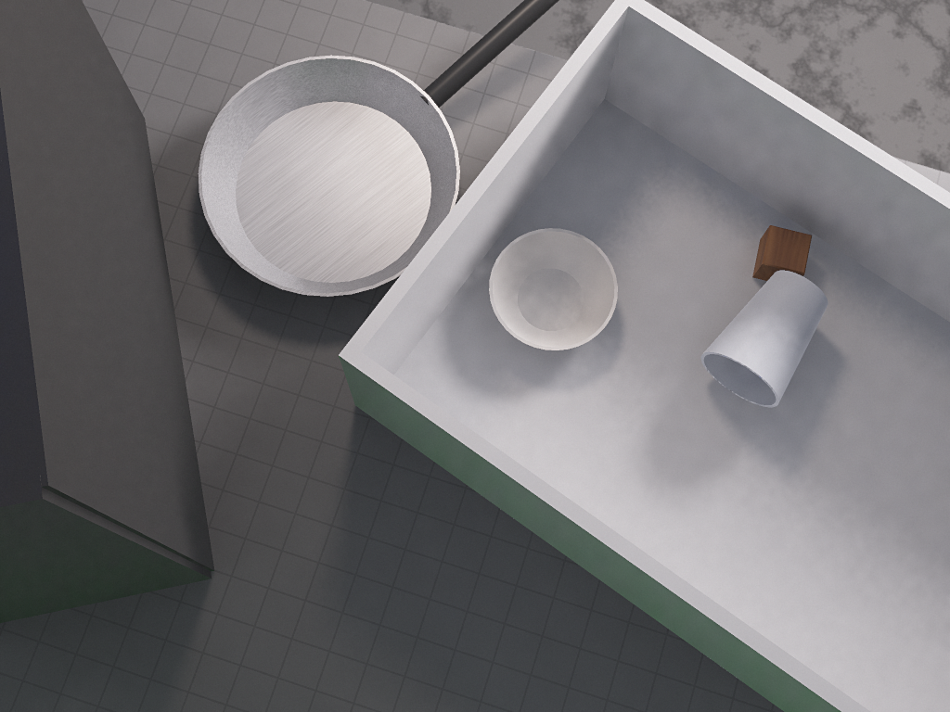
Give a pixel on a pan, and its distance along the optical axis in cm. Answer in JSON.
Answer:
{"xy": [339, 167], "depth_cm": 116.2}

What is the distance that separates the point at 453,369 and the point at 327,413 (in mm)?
121

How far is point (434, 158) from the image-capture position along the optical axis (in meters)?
1.15

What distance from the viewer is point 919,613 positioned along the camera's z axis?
1061 millimetres

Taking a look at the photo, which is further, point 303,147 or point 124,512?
point 303,147

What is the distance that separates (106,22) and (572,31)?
985 millimetres

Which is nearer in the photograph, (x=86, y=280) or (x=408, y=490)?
(x=86, y=280)

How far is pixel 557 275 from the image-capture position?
3.719 feet

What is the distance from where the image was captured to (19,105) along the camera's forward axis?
717mm

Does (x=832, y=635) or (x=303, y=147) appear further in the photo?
(x=303, y=147)

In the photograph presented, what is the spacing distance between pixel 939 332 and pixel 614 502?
347 millimetres

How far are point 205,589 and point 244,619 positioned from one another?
0.04m

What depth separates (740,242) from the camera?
1150 mm

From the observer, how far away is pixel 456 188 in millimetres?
1114

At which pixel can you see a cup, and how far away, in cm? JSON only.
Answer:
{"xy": [767, 339], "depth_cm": 104.6}

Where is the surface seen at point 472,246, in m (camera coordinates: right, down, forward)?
(-0.002, -0.097, 1.067)

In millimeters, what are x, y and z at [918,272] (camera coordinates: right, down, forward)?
(400, -76, 1093)

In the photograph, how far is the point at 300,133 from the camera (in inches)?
46.07

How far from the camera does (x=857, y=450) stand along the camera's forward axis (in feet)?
3.61
